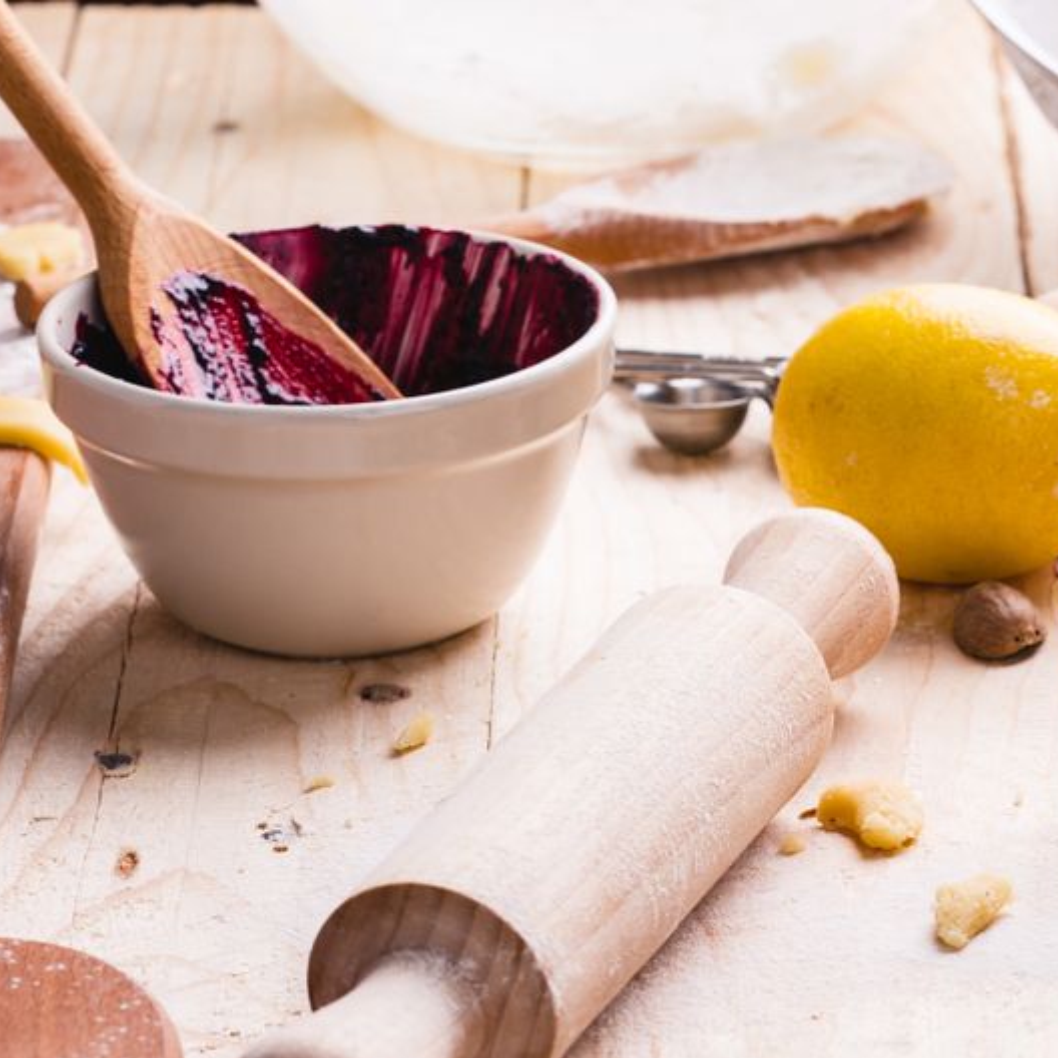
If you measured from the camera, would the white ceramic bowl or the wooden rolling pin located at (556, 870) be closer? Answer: The wooden rolling pin.
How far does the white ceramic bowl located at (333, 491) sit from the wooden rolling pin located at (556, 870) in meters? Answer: About 0.139 meters.
